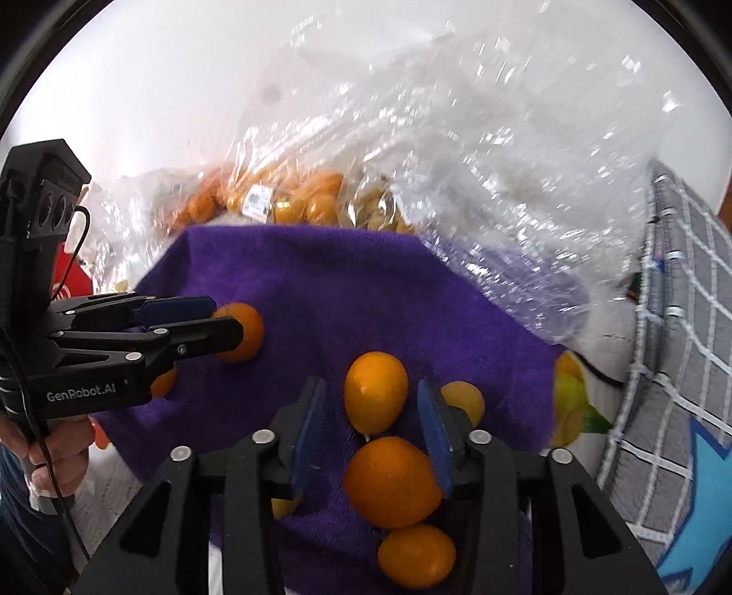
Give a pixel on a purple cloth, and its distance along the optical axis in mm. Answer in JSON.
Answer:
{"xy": [320, 284], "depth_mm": 209}

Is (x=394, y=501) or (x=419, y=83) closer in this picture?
(x=394, y=501)

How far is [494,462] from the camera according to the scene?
0.210 feet

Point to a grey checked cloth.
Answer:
[686,321]

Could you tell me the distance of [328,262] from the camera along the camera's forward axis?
20.8cm

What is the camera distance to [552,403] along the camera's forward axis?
0.104 metres

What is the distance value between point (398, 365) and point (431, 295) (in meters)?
0.063

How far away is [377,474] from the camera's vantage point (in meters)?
0.096

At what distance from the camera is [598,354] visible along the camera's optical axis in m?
0.145

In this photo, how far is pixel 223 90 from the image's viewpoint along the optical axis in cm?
26.8

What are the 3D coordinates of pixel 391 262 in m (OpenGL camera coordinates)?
(0.013, 0.034, -0.188)

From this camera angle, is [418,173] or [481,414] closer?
[481,414]

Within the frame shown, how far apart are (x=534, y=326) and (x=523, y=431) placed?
0.054m

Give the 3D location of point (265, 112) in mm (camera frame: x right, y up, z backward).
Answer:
(-124, 232, -250)

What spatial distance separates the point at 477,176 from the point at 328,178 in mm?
154

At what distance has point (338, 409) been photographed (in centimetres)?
14.7

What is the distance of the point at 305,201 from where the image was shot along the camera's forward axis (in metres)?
0.253

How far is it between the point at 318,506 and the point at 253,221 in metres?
0.285
